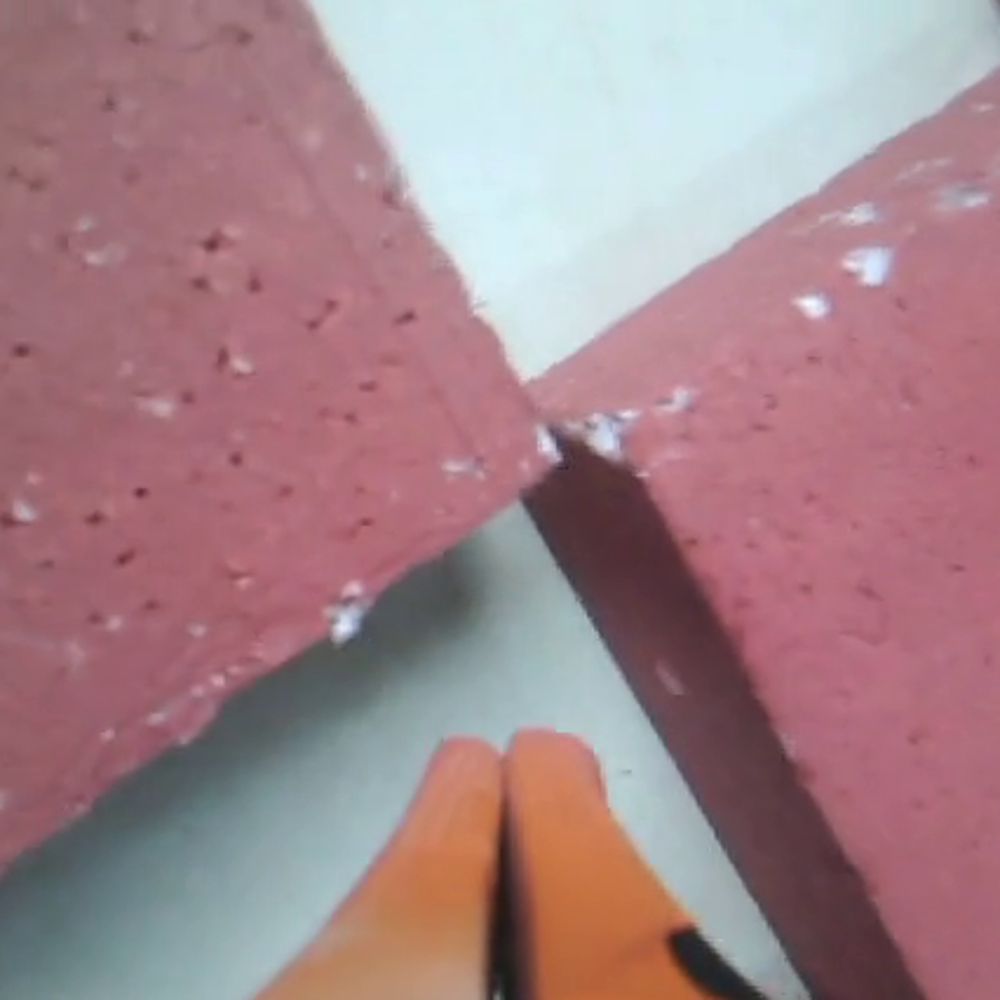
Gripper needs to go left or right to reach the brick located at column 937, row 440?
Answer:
right
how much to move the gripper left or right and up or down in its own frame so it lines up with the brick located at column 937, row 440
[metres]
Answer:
0.057m to the right; 0.027m up
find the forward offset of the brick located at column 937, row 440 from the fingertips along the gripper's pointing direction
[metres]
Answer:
0.045m
